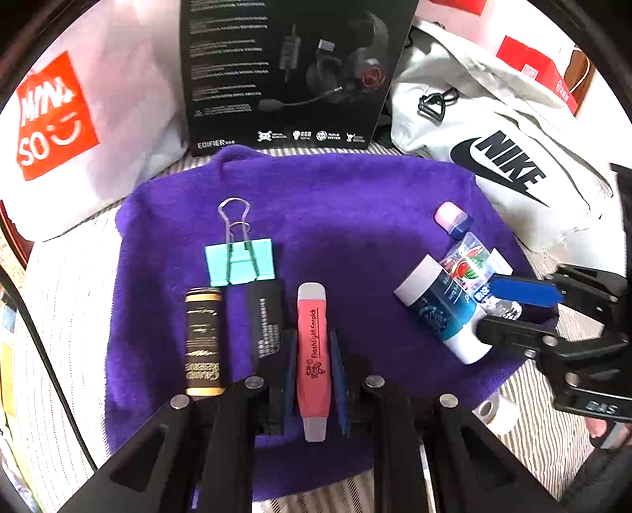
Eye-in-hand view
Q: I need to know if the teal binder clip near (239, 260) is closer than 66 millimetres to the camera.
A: No
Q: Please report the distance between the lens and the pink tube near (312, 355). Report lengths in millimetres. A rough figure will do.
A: 107 millimetres
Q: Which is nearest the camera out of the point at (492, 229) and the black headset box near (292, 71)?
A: The black headset box near (292, 71)
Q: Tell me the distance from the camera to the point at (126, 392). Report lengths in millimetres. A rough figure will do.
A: 79 millimetres
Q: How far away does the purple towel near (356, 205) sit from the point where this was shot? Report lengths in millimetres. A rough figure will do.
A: 201 millimetres
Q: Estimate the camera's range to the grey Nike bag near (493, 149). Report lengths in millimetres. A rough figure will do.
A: 188 millimetres
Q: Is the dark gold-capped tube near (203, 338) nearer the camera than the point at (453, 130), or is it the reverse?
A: The dark gold-capped tube near (203, 338)
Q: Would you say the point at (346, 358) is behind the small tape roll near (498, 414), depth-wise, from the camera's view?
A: No
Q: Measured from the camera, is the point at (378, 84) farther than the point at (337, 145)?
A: No
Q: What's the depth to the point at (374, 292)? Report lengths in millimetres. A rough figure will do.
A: 163 millimetres
